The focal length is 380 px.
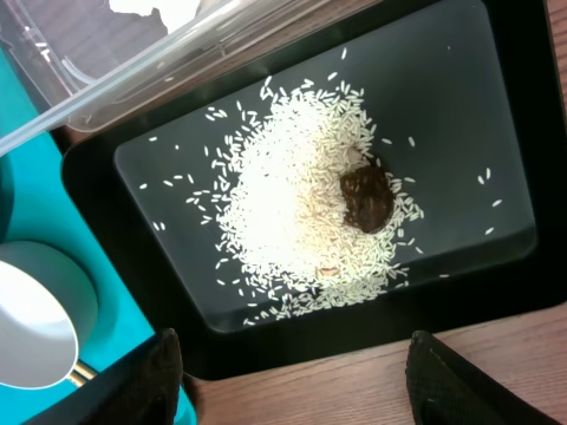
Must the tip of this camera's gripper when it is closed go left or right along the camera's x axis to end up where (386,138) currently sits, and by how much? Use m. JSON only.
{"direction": "right", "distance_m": 0.061}

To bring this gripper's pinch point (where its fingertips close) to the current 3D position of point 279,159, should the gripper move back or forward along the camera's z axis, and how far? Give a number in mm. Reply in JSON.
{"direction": "forward", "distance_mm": 154}

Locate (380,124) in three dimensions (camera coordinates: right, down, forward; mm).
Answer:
(59, -53, 230)

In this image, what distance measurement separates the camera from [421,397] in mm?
85

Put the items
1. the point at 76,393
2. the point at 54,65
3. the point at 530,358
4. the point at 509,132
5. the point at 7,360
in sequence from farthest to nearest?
the point at 7,360, the point at 530,358, the point at 54,65, the point at 509,132, the point at 76,393

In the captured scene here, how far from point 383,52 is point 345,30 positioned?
25mm

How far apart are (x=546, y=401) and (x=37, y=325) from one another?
42.1 cm

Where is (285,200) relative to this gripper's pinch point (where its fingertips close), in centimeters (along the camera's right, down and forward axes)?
(-0.1, -4.3, 16.3)

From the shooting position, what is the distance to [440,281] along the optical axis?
10.34 inches

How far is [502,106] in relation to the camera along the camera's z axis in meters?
0.216

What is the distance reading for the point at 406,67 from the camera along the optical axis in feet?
0.709

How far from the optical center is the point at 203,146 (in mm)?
255

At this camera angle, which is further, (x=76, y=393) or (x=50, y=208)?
(x=50, y=208)

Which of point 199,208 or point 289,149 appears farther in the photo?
point 199,208

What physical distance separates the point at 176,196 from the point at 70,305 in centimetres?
11.1

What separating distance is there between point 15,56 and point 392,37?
23.2 centimetres

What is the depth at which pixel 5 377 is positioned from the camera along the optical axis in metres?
0.304

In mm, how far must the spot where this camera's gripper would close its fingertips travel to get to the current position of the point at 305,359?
184

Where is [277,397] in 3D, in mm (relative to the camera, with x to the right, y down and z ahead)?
(-5, 163, 337)

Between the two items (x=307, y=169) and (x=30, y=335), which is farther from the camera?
(x=30, y=335)

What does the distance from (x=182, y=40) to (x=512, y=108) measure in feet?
0.619

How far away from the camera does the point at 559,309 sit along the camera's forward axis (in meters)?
0.260

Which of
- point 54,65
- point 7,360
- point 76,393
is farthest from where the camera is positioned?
point 7,360

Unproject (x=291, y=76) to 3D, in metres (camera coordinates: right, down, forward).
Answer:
(0.005, -0.081, 0.228)

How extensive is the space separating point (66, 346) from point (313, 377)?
204 mm

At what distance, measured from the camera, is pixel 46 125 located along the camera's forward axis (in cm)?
15.5

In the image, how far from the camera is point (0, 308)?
12.81 inches
